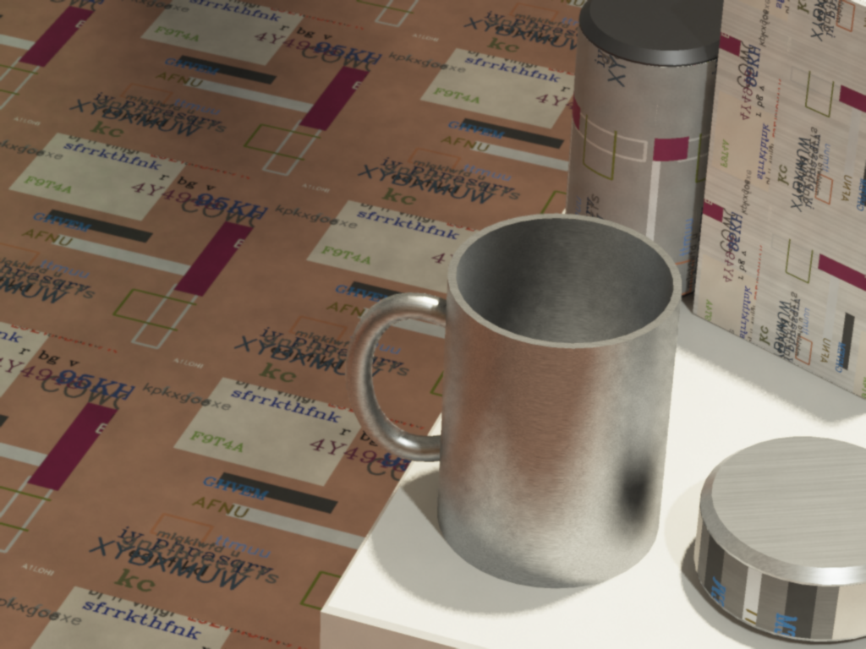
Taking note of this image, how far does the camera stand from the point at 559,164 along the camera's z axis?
2.93 m

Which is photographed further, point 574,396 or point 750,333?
point 750,333

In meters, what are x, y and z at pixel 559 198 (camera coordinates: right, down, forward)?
(0.113, -0.113, 2.887)

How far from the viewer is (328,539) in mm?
2490

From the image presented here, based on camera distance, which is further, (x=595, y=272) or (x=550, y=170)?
(x=550, y=170)

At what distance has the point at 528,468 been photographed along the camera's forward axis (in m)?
1.16

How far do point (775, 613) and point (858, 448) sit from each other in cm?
8.2

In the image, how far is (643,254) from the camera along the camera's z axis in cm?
118.6

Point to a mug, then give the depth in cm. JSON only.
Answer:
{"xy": [543, 409], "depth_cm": 114.5}

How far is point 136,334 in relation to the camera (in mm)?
2699

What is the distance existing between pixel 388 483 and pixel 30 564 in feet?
0.96

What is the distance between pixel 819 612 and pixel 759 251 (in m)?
0.19

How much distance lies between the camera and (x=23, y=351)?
267.4cm

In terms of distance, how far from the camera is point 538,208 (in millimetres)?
2872

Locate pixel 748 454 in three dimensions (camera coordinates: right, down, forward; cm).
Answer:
(11.8, 4.8, 120.4)

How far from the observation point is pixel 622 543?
119.1 centimetres

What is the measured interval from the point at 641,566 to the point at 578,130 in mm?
201
